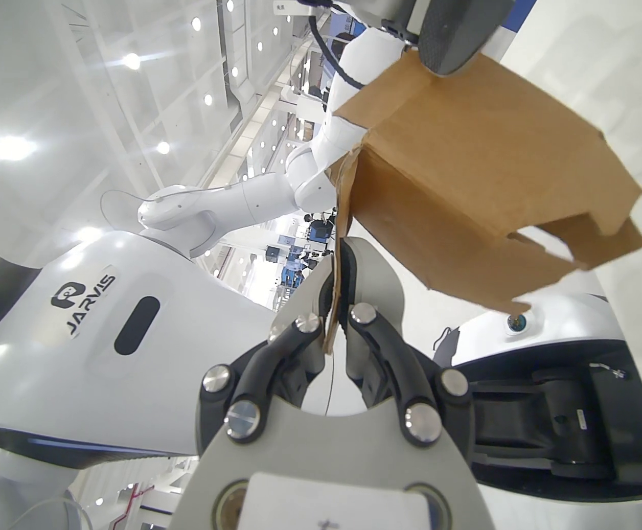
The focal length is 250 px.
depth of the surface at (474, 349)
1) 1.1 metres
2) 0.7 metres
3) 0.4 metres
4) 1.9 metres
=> 2
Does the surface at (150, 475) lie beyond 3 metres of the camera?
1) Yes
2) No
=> 1
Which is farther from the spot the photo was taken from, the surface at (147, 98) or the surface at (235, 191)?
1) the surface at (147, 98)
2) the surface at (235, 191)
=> 1
